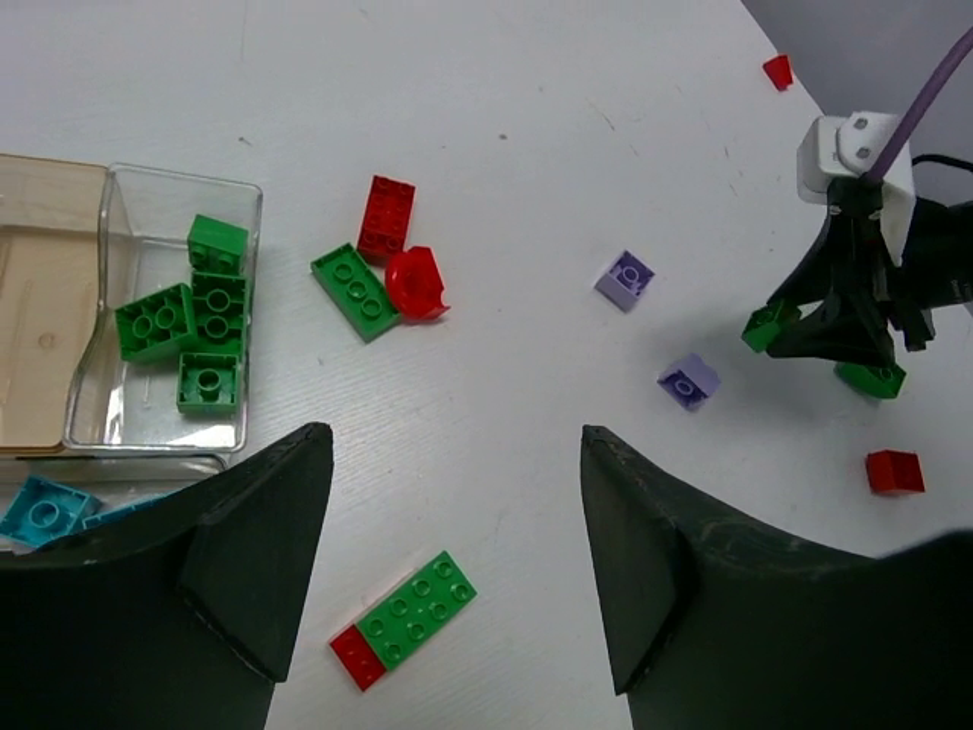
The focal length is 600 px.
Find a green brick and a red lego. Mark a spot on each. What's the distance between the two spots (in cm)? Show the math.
Green brick: at (420, 607), depth ≈ 33.0 cm
Red lego: at (389, 198), depth ≈ 42.7 cm
Gap across the image ≈ 25.6 cm
Depth gap = 42.7 - 33.0 = 9.7 cm
Straight-line distance = sqrt(gap across the image^2 + depth gap^2) = sqrt(25.6^2 + 9.7^2) = 27.4 cm
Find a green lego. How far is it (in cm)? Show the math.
Pixel: (342, 272)
Edges: (328, 254), (386, 330)
Apparent size = sqrt((386 - 328)^2 + (330 - 254)^2) = 96 px
True size ≈ 6.8 cm
Depth = focal length * true size / apparent size = 600 * 6.8 / 96 = 42.5 cm
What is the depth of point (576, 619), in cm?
38.1
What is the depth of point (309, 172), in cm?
43.8
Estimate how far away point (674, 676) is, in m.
0.08
